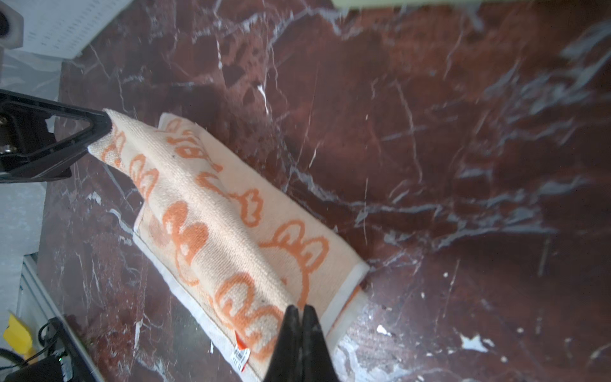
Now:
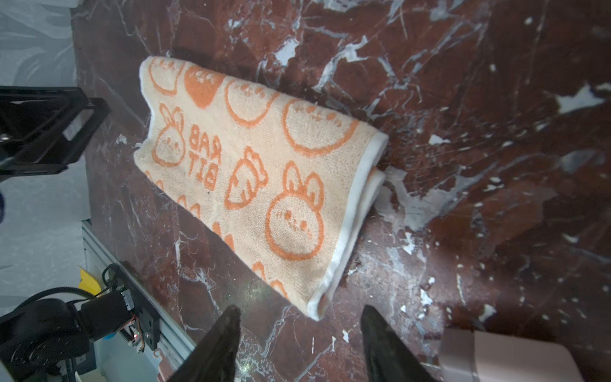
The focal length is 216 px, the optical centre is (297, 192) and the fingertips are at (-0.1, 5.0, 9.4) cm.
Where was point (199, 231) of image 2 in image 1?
[165, 321]
